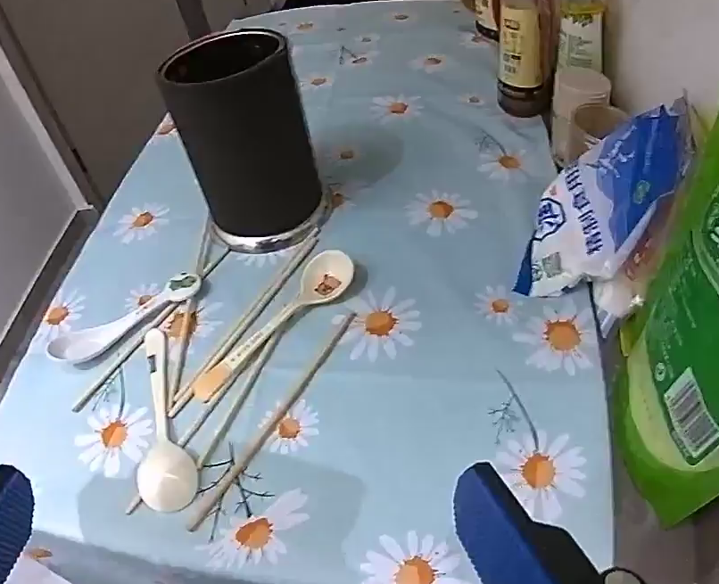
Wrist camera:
Prompt: Which of the surface at (194, 330) and the surface at (414, 100) is at the greater distance from the camera? Use a full sentence.
Response: Of the two, the surface at (194, 330) and the surface at (414, 100), the farther is the surface at (414, 100).

Prompt: ok so the surface at (659, 513) and the surface at (282, 144), which one is further away from the camera in this shot
Use a full sentence.
Response: Out of the surface at (659, 513) and the surface at (282, 144), the one further from the camera is the surface at (282, 144).

Prompt: closer to camera: the surface at (319, 367) or the surface at (69, 142)? Use a full sentence.
Response: Of the surface at (319, 367) and the surface at (69, 142), the one in front from the camera's view is the surface at (319, 367).

Prompt: Distance, the surface at (659, 513) to the surface at (319, 367), in m? No need to be exact. Use a full sentence.
Response: Between the surface at (659, 513) and the surface at (319, 367), the distance is 0.25 m.

Prompt: Guess how far the surface at (174, 112) is from the lens. (Unit: m) No need to be exact. Use a full sentence.
Response: The distance between the lens and the surface at (174, 112) is 0.39 m.

Prompt: how far away is the surface at (282, 144) from the surface at (414, 100)
(Unit: m) No need to be exact. Use a full sentence.
Response: The real-world distance between the surface at (414, 100) and the surface at (282, 144) is approximately 0.26 m.

